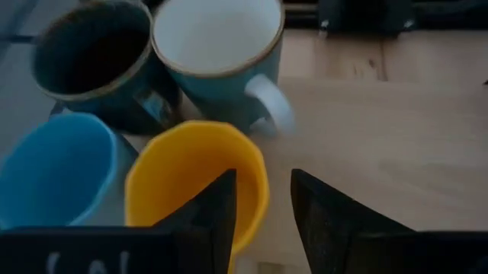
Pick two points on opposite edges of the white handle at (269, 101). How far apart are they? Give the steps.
Physical size: about 4.8 cm
Edges: (253, 77), (290, 133)
Size in the image = sqrt((290 - 253)^2 + (133 - 77)^2) = 67 px
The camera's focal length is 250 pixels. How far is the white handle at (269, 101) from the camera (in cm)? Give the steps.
Distance = focal length * physical size / size in the image = 250 * 4.8 / 67 = 17.9 cm
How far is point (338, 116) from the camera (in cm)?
25.8
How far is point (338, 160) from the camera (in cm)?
24.0
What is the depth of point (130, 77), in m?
0.162
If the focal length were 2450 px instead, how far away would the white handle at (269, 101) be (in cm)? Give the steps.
Distance = focal length * physical size / size in the image = 2450 * 4.8 / 67 = 175.5 cm
